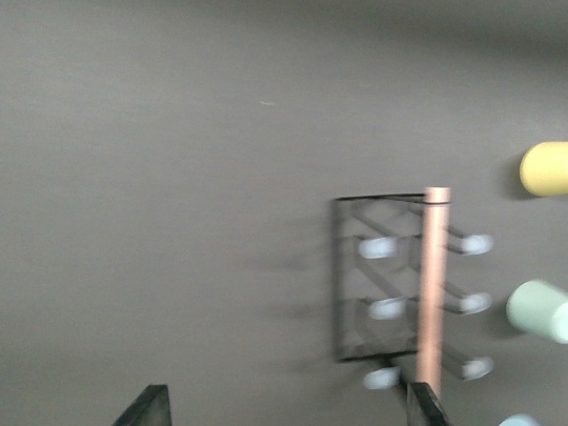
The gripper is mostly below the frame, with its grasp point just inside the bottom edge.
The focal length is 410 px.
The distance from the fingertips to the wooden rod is 28 cm.
